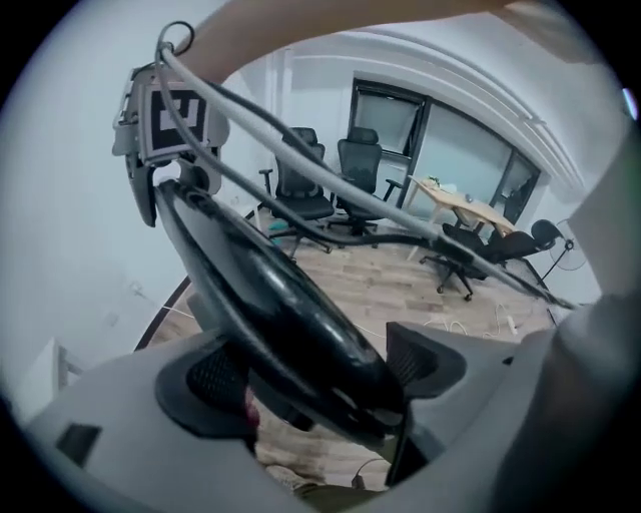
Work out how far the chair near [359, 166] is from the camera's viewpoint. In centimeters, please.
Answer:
Roughly 150.0 cm
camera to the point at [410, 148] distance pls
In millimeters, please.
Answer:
Roughly 1673 mm
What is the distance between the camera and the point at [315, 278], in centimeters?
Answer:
Roughly 130.6 cm
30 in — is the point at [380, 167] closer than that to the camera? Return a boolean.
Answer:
False
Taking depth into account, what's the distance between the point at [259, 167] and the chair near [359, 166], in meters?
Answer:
Roughly 1.349 m
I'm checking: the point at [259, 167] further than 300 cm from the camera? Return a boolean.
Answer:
False
